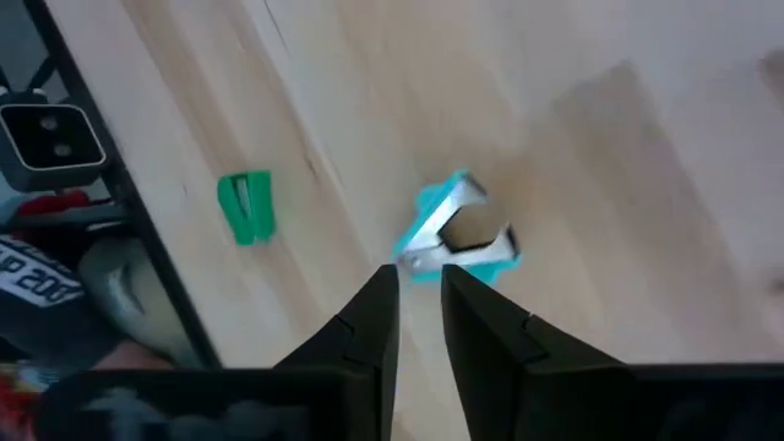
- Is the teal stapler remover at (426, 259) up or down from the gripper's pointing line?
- Down
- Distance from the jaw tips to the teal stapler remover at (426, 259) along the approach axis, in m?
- About 0.063 m
